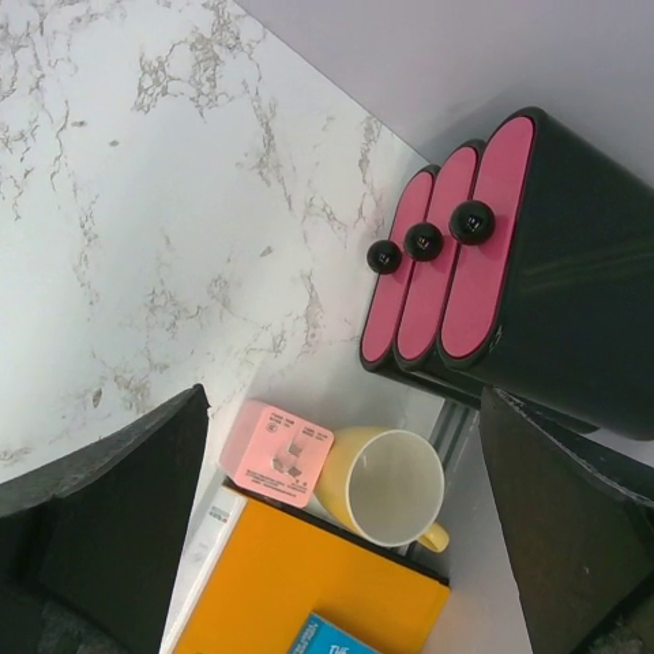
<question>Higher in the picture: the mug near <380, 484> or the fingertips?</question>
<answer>The fingertips are higher in the picture.</answer>
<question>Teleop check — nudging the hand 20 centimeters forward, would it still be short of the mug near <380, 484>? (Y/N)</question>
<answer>N</answer>
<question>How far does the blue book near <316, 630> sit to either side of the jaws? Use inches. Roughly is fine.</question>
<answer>Probably 1 inch left.</answer>
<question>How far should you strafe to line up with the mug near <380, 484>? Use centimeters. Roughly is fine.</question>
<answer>3 centimeters right to line up with the mug near <380, 484>.</answer>
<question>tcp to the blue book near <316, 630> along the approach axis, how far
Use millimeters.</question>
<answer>8 millimeters from the fingertips.</answer>
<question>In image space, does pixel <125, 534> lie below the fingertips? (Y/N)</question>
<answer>Y.</answer>
